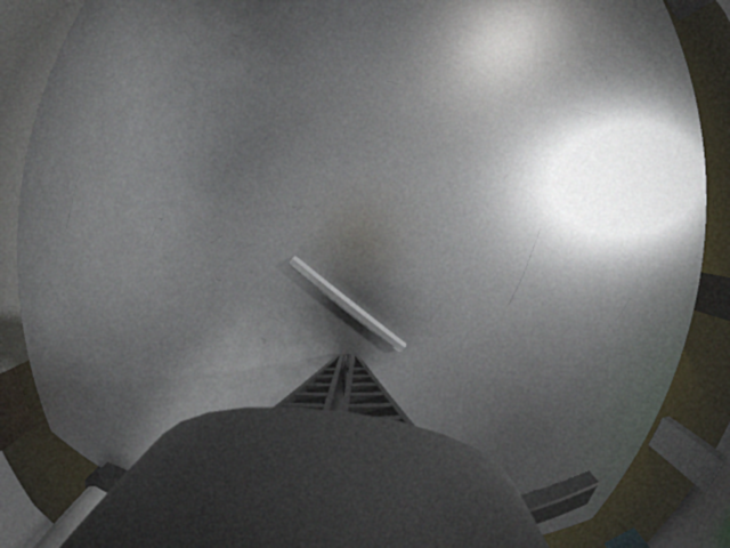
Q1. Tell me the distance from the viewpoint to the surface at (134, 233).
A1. 12.7 cm

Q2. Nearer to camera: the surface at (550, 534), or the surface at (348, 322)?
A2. the surface at (348, 322)

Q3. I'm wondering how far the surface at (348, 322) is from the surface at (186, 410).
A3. 11.7 cm

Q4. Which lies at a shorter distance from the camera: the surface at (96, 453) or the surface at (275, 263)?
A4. the surface at (275, 263)

